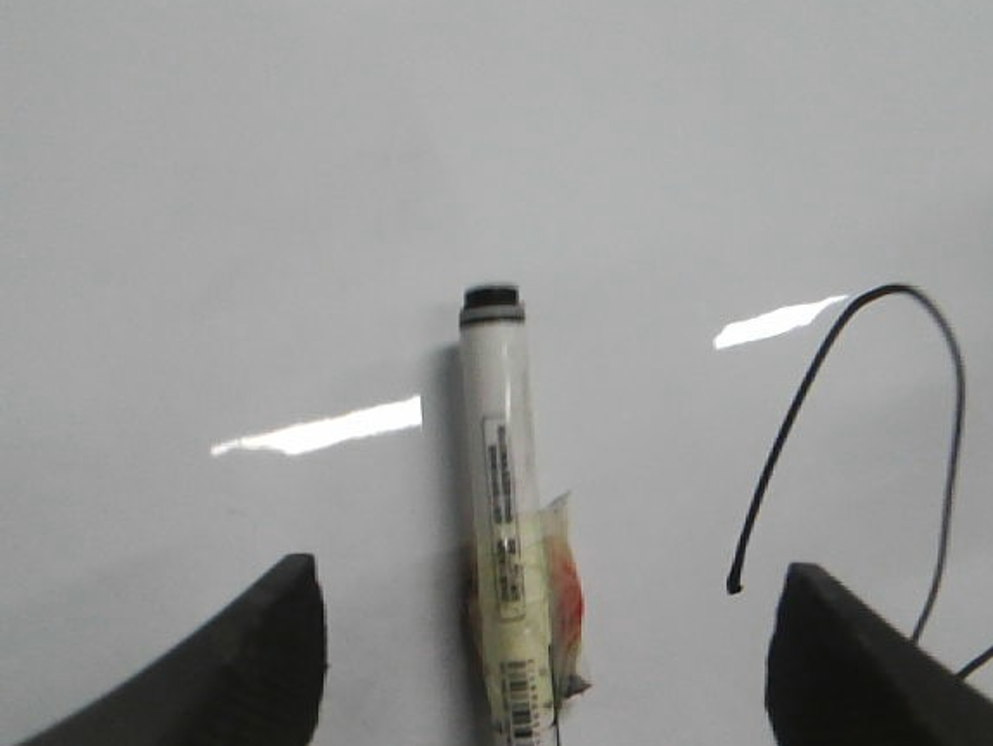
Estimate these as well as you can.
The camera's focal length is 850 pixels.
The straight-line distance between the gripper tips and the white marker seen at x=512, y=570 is 7.0 centimeters.
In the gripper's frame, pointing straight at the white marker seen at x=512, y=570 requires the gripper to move down.
